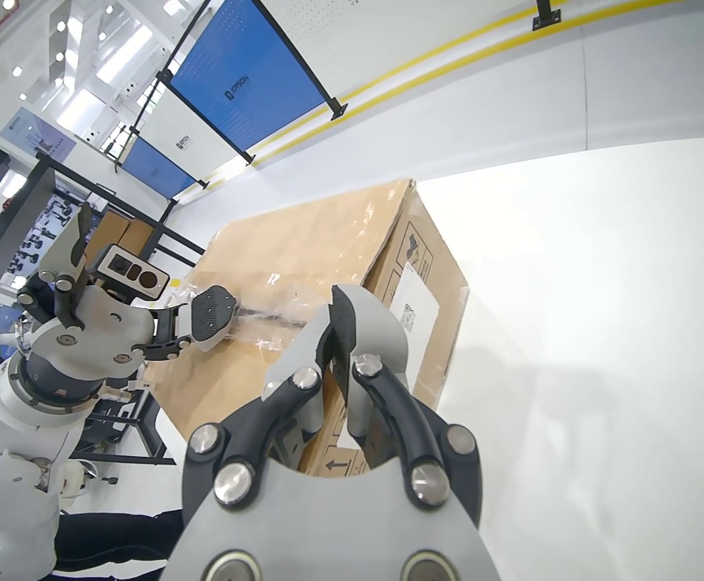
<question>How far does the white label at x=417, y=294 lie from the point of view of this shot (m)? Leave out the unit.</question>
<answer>0.22</answer>
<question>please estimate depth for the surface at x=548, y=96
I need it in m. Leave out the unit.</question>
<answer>1.06</answer>
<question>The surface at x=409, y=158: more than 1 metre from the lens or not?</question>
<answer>Yes</answer>
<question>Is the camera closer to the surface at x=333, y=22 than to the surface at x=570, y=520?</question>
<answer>No</answer>
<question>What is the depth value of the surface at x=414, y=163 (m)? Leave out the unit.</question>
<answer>1.38</answer>
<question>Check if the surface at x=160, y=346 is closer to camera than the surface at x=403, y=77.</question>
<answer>Yes</answer>
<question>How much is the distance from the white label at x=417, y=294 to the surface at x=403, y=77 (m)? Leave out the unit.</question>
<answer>2.15</answer>
